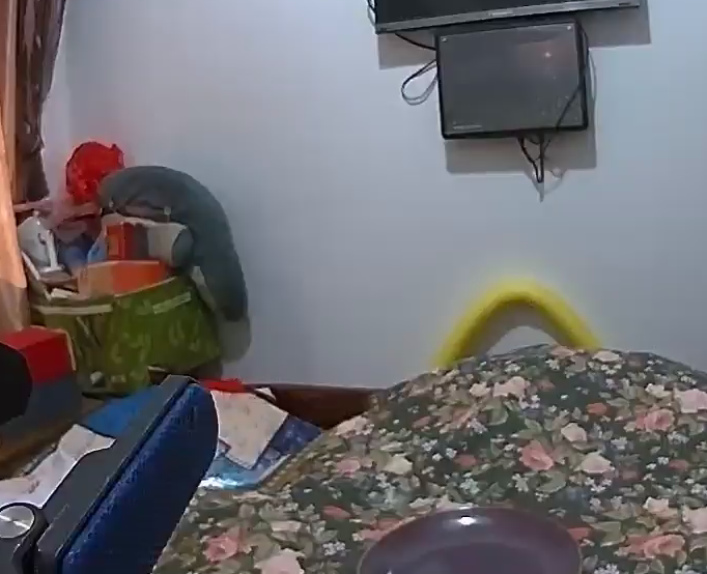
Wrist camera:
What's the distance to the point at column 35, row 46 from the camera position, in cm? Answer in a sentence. Measured from the camera, the point at column 35, row 46 is 206.8 centimeters away.
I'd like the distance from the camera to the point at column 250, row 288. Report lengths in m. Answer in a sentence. The point at column 250, row 288 sits 2.102 meters from the camera.
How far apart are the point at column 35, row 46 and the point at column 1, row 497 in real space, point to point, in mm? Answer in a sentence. The point at column 35, row 46 and the point at column 1, row 497 sit about 1798 millimeters from each other.
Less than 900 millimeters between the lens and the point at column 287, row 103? no
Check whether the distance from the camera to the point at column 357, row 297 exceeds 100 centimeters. yes
